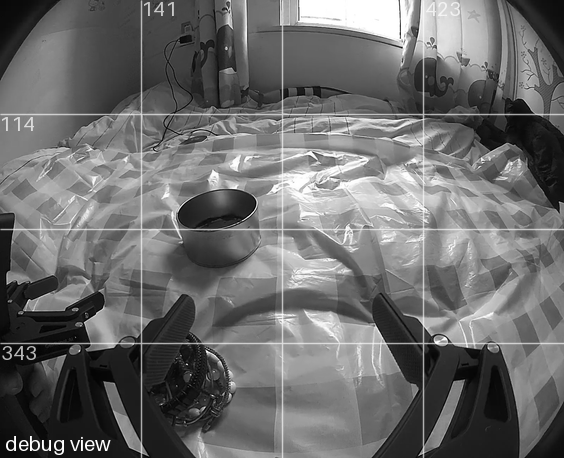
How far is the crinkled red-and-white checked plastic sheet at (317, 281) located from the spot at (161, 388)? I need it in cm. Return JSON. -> {"estimate_cm": 17.3}
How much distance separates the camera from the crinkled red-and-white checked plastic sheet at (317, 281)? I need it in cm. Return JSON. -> {"estimate_cm": 20.3}
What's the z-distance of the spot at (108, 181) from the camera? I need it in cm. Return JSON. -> {"estimate_cm": 38.4}
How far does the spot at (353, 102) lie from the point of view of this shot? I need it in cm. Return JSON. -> {"estimate_cm": 76.3}
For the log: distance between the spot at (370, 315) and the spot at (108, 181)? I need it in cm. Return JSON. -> {"estimate_cm": 58.2}
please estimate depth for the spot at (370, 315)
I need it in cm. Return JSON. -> {"estimate_cm": 18.6}
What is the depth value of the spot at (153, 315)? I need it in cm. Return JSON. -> {"estimate_cm": 18.0}
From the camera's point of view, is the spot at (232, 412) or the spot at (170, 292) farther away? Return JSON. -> {"estimate": "spot at (170, 292)"}
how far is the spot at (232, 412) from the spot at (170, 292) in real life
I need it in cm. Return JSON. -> {"estimate_cm": 13.1}
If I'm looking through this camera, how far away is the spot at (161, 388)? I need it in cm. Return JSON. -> {"estimate_cm": 12.2}
